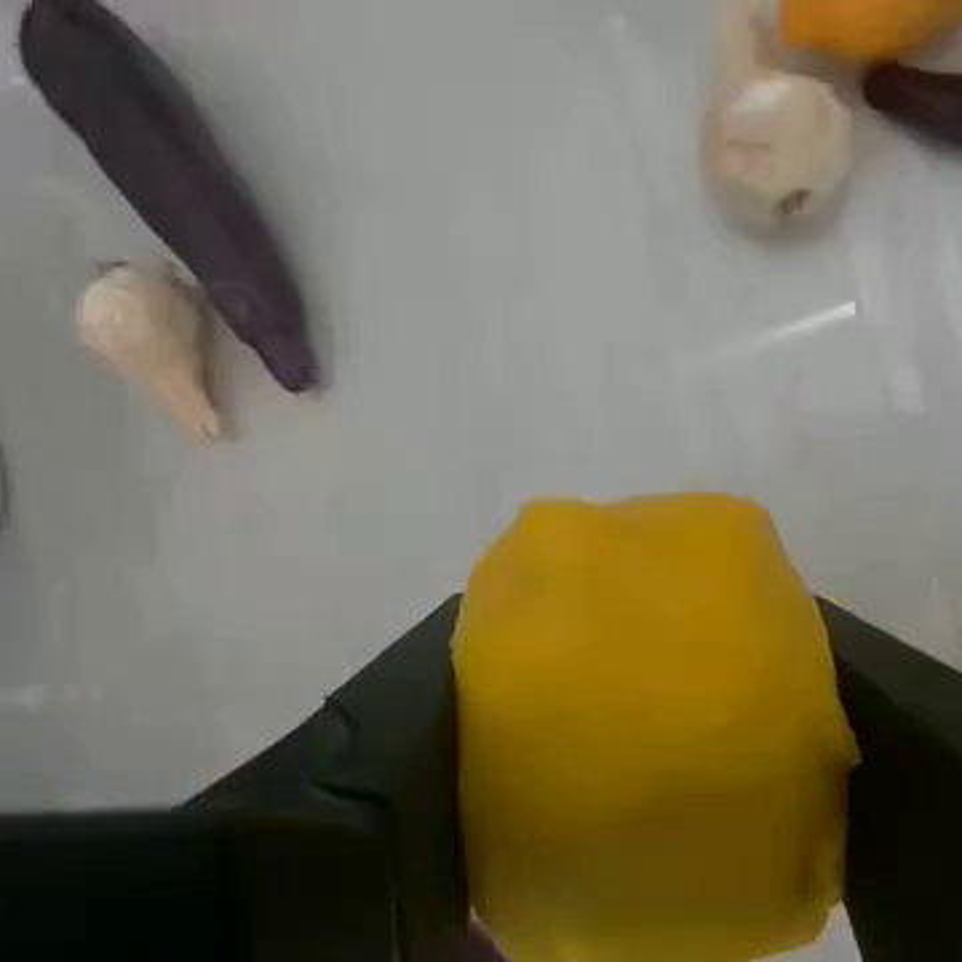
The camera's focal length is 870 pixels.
how to center the jaws on the long purple eggplant at [108, 84]? left or right, up or down, how much
Report lengths in centimeters. Round it. Count right and up as positive.
(-16, 8)
Can you see if the garlic bulb at [142, 311] is left of the fingertips? True or false?
True.
Robot, how far up or down in your own frame do you need to shift to line up with the garlic bulb at [142, 311], in centimeters? Round it. Positive means up.
1
how far ahead along the gripper direction is the garlic bulb at [142, 311]
Report lengths in centimeters. Round it.
20
With 50 cm more along my pointing direction, would I still be short of the long purple eggplant at [108, 84]? True or false?
False.
